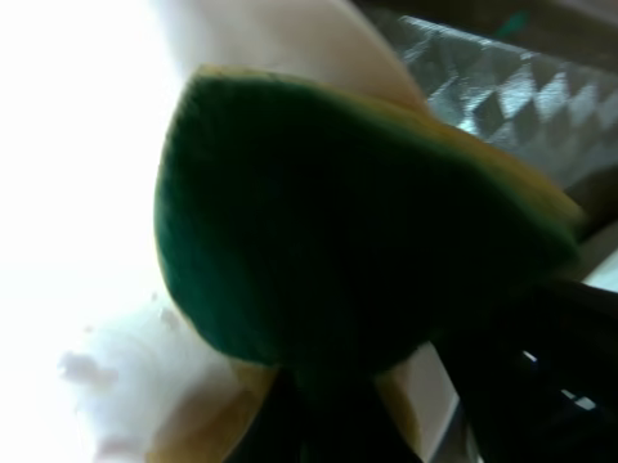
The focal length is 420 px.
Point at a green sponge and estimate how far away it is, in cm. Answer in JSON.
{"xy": [352, 232], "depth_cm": 8.2}
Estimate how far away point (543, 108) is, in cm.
13.6
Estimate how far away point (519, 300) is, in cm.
9.3
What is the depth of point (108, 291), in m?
0.09
